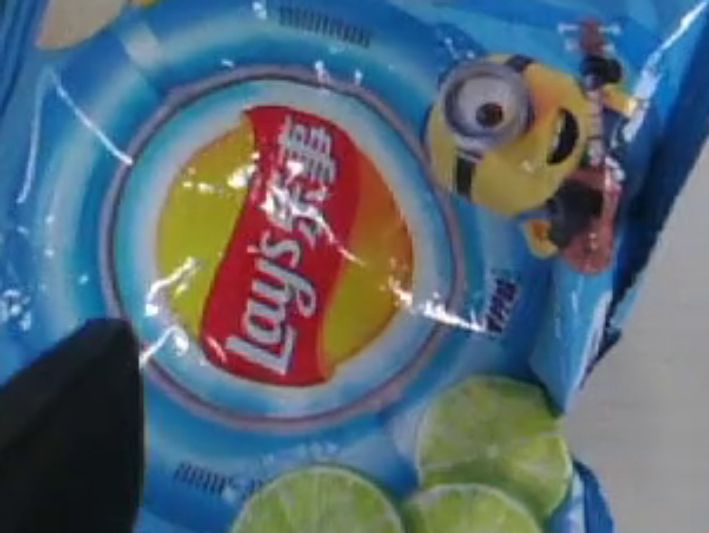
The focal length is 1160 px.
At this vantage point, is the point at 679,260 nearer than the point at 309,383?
No

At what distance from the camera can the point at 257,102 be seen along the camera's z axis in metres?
0.151

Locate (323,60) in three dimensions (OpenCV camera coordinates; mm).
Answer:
(-4, -27, 150)

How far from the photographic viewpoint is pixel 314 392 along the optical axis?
15.7 cm

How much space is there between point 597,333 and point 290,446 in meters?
0.043

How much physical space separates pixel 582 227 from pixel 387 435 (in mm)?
38

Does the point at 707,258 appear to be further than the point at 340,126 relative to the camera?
Yes

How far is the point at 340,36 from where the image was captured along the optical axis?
149 millimetres

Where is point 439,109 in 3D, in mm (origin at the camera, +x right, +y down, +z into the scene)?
(11, -20, 148)

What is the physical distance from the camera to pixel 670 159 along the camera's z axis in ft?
0.507

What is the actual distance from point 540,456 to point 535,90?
4.8 centimetres

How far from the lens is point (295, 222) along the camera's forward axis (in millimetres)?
153

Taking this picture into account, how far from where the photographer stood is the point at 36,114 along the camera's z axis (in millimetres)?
156

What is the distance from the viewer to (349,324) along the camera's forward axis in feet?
0.511

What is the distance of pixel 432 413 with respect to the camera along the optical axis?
157mm

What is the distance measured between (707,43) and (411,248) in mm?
49

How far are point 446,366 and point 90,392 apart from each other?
0.063 metres

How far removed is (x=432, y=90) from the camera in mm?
148

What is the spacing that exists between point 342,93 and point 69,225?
0.041m

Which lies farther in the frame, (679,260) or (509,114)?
(679,260)

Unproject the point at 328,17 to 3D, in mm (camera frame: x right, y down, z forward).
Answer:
(-3, -32, 149)
